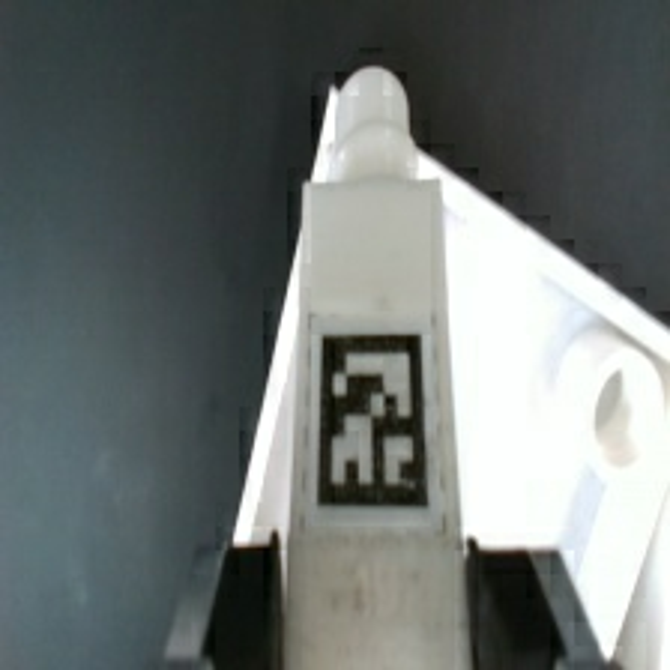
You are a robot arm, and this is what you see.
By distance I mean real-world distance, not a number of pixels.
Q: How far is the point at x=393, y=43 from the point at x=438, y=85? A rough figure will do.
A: About 2cm
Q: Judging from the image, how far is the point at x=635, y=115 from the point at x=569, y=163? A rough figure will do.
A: About 3cm
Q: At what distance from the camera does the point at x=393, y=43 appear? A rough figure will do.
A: About 21cm
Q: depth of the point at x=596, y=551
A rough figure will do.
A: About 23cm
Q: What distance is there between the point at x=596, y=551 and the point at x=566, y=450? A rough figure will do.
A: About 3cm
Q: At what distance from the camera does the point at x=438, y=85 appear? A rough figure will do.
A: About 21cm
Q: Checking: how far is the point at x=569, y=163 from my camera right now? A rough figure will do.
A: About 21cm
